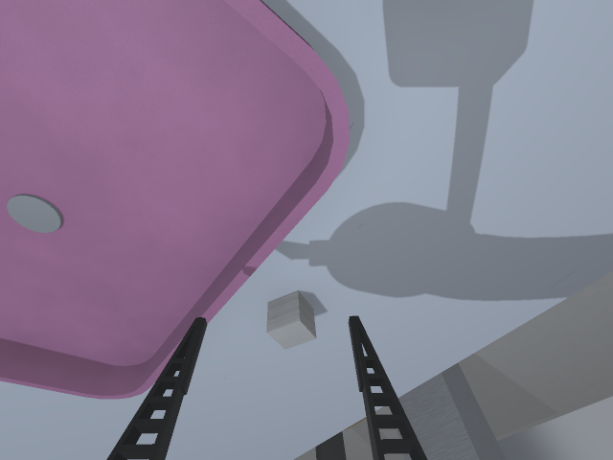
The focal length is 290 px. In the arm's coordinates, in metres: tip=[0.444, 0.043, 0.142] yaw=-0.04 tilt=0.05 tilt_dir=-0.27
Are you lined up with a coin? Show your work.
Coin: at (34, 213)
Spot straight below the gripper: (279, 231)
Offset right in the image ≈ -0.136 m
Offset up in the image ≈ 0.022 m
Image right, in the arm's axes = (cos(yaw), sin(yaw)) = (cos(-0.04), sin(-0.04)) = (0.999, -0.040)
Image up, in the arm's axes = (-sin(yaw), cos(yaw)) = (0.040, 0.999)
Move = offset right · image right + offset up · image up = -0.136 · (0.999, -0.040) + 0.022 · (0.040, 0.999) = (-0.135, 0.027) m
New position = tip + move = (0.444, 0.043) + (-0.135, 0.027) = (0.309, 0.070) m
Distance to move = √((-0.135)² + 0.027²) = 0.138 m
Lined up (within 0.02 m)? 0.138 ≥ 0.02, so no
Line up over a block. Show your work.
Block: at (290, 320)
Spot straight below the gripper: (279, 231)
Offset right in the image ≈ 0.006 m
Offset up in the image ≈ -0.062 m
Image right, in the arm's axes = (cos(yaw), sin(yaw)) = (cos(-0.04), sin(-0.04)) = (0.999, -0.040)
Image up, in the arm's axes = (-sin(yaw), cos(yaw)) = (0.040, 0.999)
Move = offset right · image right + offset up · image up = 0.006 · (0.999, -0.040) + (-0.062) · (0.040, 0.999) = (0.004, -0.062) m
New position = tip + move = (0.444, 0.043) + (0.004, -0.062) = (0.448, -0.019) m
Distance to move = √(0.004² + (-0.062)²) = 0.062 m
Lined up already (within 0.02 m)? 0.062 ≥ 0.02, so no
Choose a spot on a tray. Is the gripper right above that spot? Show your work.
Tray: at (148, 175)
Spot straight below the gripper: (279, 231)
Offset right in the image ≈ -0.068 m
Offset up in the image ≈ 0.042 m
Image right, in the arm's axes = (cos(yaw), sin(yaw)) = (cos(-0.04), sin(-0.04)) = (0.999, -0.040)
Image up, in the arm's axes = (-sin(yaw), cos(yaw)) = (0.040, 0.999)
Move = offset right · image right + offset up · image up = -0.068 · (0.999, -0.040) + 0.042 · (0.040, 0.999) = (-0.066, 0.045) m
New position = tip + move = (0.444, 0.043) + (-0.066, 0.045) = (0.378, 0.088) m
Distance to move = √((-0.066)² + 0.045²) = 0.080 m
Lined up (within 0.02 m)? 0.080 ≥ 0.02, so no
